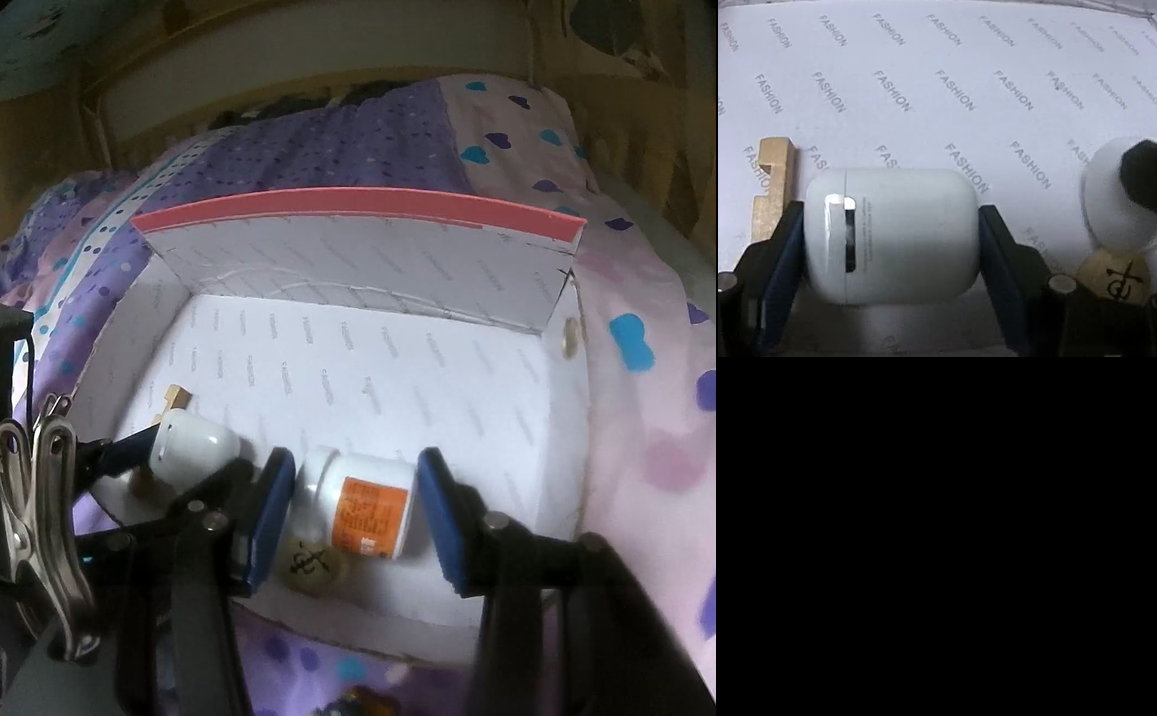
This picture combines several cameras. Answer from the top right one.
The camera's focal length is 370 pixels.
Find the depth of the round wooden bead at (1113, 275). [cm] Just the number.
12.1
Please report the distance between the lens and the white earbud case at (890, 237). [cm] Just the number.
10.0
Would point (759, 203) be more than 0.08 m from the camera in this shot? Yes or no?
Yes.
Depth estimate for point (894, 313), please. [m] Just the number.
0.114
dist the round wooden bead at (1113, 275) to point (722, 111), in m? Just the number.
0.167
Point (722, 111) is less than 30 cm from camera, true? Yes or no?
Yes.
